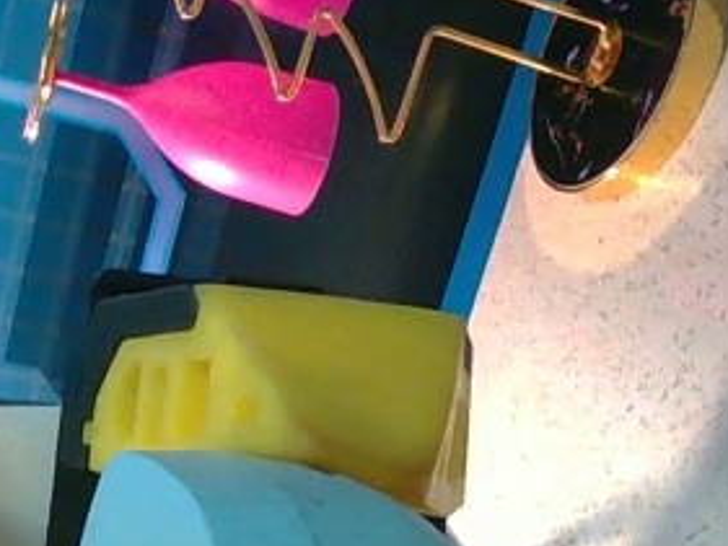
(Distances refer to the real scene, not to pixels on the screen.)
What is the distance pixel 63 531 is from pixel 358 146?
0.578 m

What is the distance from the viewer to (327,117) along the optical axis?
1.923ft

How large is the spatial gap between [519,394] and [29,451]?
1.499 ft

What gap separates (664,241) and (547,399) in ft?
0.390

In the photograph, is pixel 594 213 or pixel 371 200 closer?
pixel 594 213

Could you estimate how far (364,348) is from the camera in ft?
0.375

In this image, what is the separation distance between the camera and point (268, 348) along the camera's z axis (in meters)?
0.111

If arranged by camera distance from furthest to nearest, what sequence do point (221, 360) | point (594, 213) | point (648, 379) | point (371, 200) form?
point (371, 200), point (594, 213), point (648, 379), point (221, 360)

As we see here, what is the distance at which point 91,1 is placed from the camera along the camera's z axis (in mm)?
653

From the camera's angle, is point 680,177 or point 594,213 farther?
point 594,213

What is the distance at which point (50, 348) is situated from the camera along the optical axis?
700 mm

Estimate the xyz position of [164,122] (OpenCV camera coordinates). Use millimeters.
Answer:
(-115, -86, 576)

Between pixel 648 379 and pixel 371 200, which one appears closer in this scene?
pixel 648 379

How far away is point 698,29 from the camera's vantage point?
1.620 ft

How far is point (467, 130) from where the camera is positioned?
745 mm

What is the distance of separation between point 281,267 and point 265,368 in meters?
0.625

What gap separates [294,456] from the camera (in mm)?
103

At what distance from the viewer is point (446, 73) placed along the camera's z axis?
731 millimetres

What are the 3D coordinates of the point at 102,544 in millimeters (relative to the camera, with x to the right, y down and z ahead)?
(-25, 26, 95)

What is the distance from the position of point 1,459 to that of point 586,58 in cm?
46.7

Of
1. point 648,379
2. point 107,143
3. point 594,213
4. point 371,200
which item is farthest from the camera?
point 371,200

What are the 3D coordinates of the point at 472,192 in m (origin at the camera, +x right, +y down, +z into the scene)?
(0.079, -0.059, 0.758)

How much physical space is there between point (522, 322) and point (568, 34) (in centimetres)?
17.2
